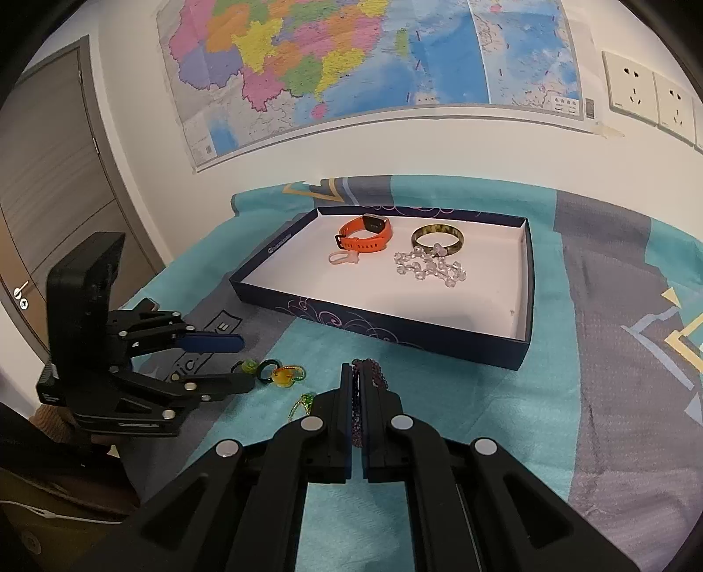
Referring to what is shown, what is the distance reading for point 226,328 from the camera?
0.271 metres

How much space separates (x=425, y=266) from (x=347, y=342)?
4.60 inches

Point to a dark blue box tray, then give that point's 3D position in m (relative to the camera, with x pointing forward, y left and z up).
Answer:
[387, 334], at (0.203, -0.026, -0.023)

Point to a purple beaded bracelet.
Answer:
(380, 377)

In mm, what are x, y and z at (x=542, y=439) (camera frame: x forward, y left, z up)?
(119, -116, -83)

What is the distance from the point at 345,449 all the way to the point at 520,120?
397 millimetres

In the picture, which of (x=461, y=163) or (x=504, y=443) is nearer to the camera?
(x=504, y=443)

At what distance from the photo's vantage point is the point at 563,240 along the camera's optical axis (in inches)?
9.39

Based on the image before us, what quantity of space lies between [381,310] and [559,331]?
0.157 meters

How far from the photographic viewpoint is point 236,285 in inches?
11.02

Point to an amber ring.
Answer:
(283, 377)

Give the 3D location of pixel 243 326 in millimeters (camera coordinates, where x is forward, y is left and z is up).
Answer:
(267, 115, -24)

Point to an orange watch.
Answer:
(367, 237)

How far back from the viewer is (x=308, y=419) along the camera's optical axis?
3.12 inches

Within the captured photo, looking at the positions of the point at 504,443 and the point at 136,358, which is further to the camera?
the point at 136,358

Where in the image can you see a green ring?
(249, 366)

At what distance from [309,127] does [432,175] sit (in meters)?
0.237

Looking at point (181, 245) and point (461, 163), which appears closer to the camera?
point (461, 163)

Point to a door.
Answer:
(52, 198)

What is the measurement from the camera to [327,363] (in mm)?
209

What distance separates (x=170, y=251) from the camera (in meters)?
1.203

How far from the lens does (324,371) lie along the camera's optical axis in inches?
8.00

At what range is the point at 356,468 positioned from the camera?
0.464 feet
